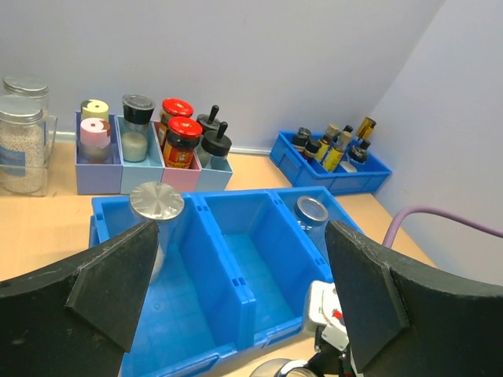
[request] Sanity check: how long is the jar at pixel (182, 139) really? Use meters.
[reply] 0.10 m
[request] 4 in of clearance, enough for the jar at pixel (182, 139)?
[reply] yes
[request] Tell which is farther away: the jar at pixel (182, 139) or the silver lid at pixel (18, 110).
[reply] the jar
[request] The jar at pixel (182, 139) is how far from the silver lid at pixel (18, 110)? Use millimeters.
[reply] 246 mm
